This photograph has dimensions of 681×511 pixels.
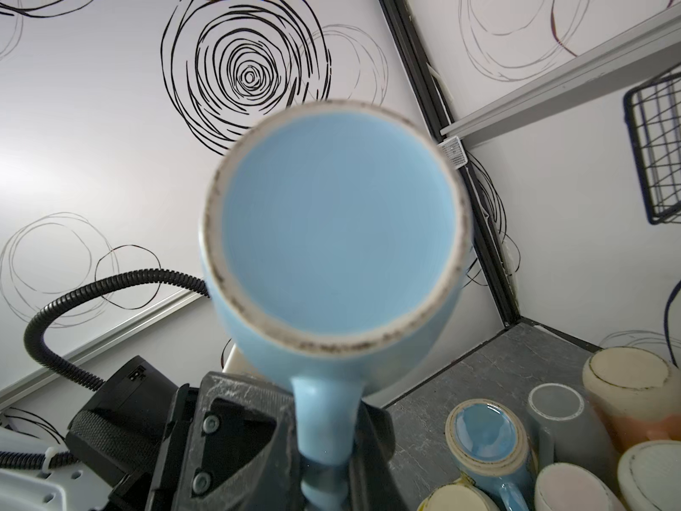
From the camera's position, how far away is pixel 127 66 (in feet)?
1.616

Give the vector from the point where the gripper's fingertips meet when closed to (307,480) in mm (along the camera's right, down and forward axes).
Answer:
(0, -4, -33)

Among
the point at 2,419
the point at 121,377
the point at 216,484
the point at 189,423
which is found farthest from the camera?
the point at 2,419

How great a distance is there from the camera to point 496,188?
2.019 ft

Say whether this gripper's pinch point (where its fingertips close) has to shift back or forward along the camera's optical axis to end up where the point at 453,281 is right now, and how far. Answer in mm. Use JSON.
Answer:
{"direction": "back", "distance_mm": 37}

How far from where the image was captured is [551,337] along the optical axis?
0.574m

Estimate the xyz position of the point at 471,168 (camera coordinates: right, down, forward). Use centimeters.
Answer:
(28.0, -17.5, 63.1)

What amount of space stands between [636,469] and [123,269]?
0.744 meters

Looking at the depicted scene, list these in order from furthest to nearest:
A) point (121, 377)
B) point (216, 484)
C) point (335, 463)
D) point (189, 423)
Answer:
point (121, 377) > point (189, 423) > point (216, 484) > point (335, 463)

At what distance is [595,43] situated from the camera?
355mm

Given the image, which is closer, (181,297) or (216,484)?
(216,484)

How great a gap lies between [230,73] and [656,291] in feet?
2.500

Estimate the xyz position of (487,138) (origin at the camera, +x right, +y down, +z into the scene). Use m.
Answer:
(0.283, -0.212, 0.569)

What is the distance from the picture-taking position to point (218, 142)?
540 mm

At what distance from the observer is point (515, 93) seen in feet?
1.363

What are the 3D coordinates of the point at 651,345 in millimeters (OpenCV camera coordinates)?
(469, 127, 463)

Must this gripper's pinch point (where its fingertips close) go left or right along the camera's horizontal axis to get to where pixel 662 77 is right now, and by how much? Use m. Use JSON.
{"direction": "right", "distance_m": 0.190}

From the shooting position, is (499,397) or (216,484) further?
(499,397)

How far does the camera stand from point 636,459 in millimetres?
286

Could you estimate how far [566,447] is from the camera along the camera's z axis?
325 millimetres

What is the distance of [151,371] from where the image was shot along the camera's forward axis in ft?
0.680

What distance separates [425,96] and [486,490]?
24.06 inches

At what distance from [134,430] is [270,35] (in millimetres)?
625

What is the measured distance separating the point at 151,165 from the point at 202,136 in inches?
4.29

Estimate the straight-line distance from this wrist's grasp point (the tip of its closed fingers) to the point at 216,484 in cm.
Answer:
7.2

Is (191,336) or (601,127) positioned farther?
(191,336)

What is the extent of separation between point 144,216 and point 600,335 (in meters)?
0.854
